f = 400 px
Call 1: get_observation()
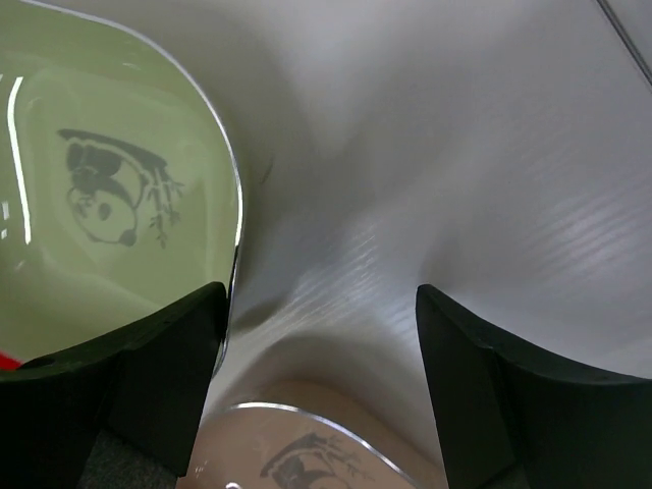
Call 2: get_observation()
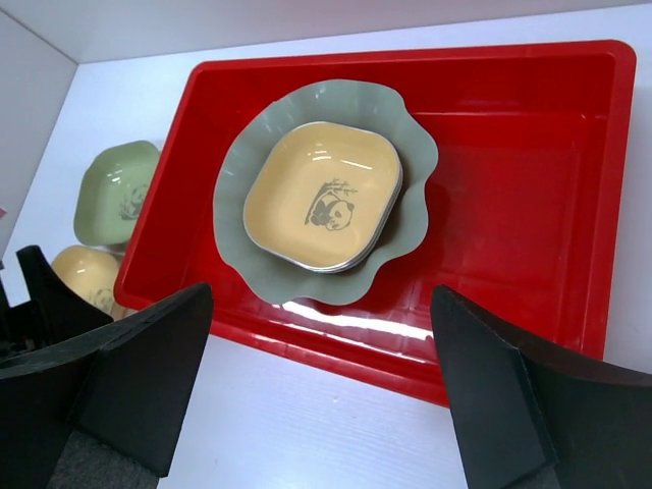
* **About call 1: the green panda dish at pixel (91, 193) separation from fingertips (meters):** 0.113
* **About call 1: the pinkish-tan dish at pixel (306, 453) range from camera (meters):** 0.201
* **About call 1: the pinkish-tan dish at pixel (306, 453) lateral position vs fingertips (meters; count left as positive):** 0.008
